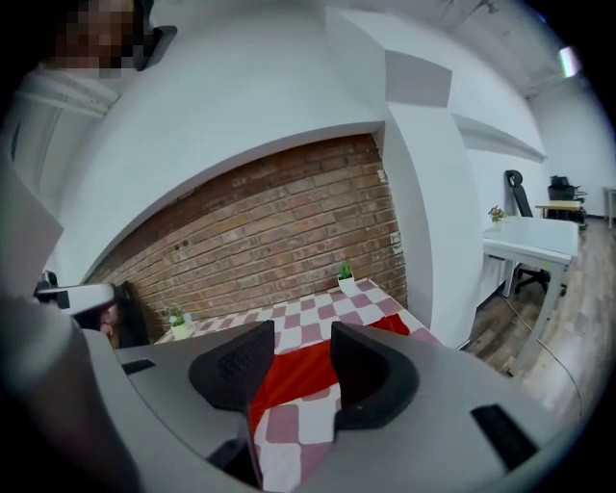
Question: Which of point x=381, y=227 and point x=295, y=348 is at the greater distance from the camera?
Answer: Point x=381, y=227 lies farther out.

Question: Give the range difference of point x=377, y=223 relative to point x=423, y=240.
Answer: Point x=377, y=223 is 13.6 centimeters farther back.

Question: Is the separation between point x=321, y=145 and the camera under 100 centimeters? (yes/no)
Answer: Yes

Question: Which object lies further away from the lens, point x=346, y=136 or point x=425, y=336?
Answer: Point x=346, y=136 is the more distant one.

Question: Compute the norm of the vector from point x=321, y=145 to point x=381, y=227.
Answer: About 47.1 centimeters, straight-line.

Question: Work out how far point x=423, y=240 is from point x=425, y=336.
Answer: roughly 39.9 centimeters

